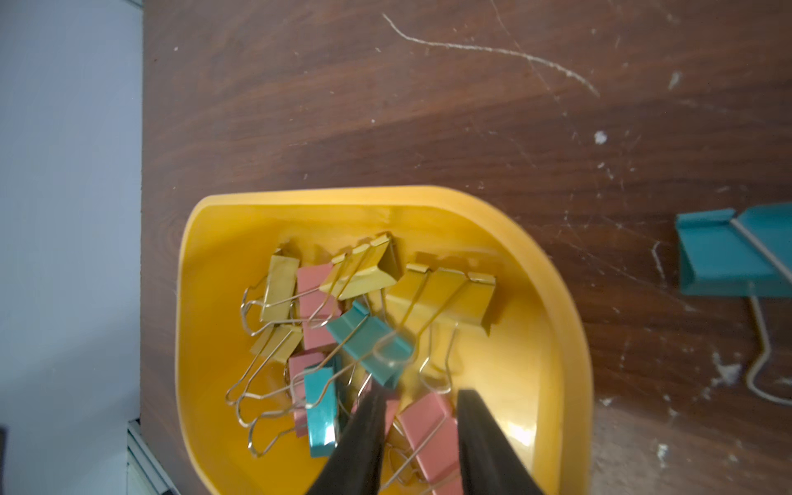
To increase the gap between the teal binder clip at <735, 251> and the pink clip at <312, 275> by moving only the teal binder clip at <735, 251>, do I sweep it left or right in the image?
right
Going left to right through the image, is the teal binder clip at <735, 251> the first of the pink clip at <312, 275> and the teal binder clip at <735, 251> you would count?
no
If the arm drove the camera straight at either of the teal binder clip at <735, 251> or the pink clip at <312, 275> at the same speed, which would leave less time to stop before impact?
the teal binder clip
